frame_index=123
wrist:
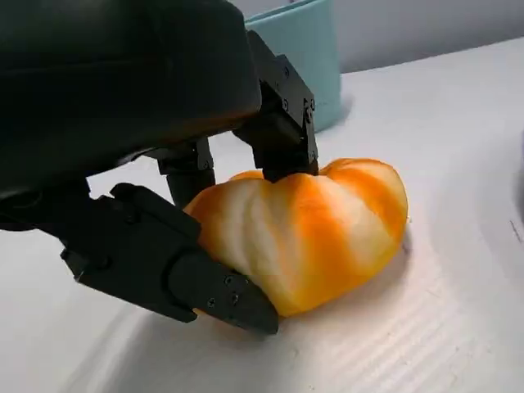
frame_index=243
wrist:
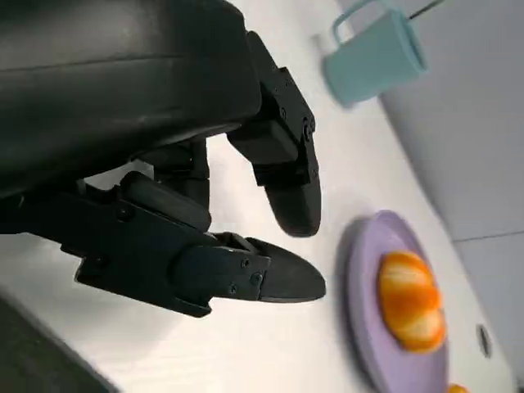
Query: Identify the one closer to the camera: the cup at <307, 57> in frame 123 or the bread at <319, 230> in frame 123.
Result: The bread.
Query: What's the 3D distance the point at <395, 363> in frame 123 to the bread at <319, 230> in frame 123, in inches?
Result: Approx. 2.1 inches.
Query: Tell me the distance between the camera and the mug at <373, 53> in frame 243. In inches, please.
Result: Approx. 13.0 inches.
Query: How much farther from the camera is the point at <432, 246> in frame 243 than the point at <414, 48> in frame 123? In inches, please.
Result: 5.0 inches.
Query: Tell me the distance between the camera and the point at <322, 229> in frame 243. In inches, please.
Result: Approx. 11.5 inches.
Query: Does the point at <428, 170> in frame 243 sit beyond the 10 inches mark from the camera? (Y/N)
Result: Y.
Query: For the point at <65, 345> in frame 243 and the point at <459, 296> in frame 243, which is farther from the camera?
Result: The point at <459, 296> in frame 243.
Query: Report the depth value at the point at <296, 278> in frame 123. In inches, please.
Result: Approx. 4.6 inches.
